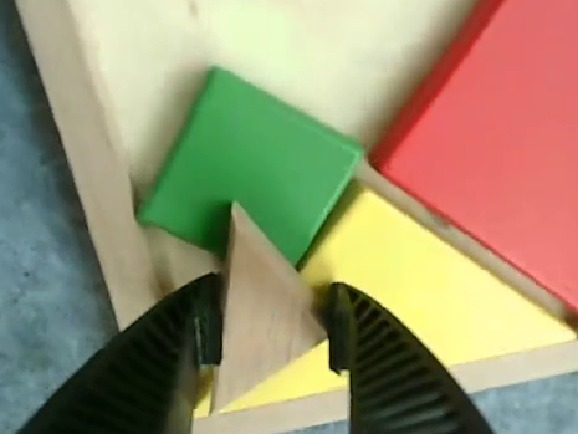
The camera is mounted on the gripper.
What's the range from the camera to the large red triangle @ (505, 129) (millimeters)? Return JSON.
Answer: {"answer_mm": 115}
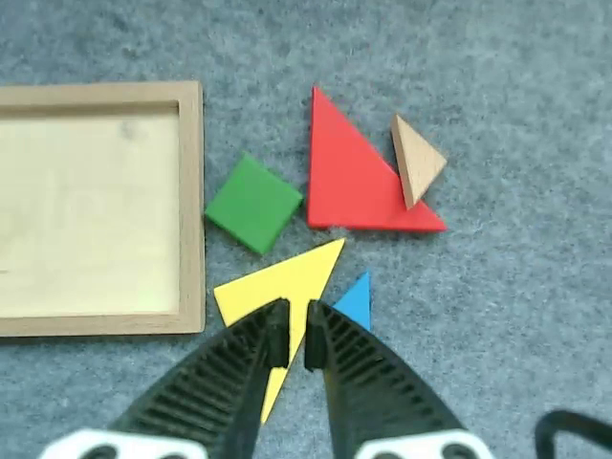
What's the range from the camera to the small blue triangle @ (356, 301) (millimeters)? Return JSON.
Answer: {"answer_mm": 203}
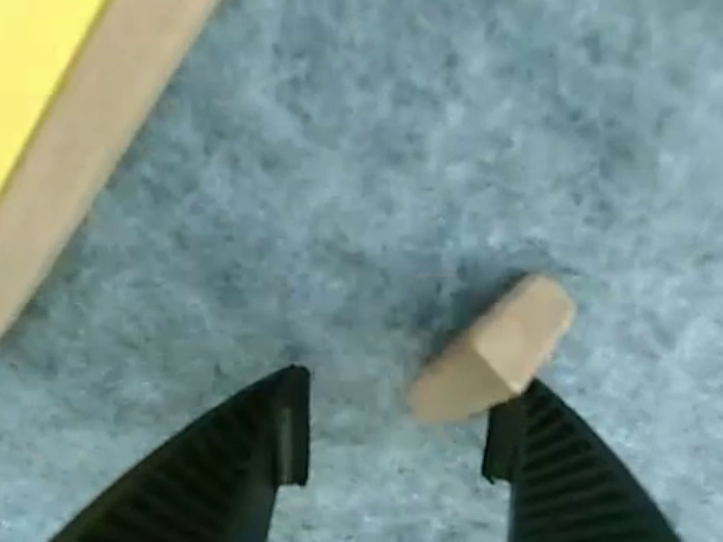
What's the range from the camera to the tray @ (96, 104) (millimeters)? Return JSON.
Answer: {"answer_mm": 94}
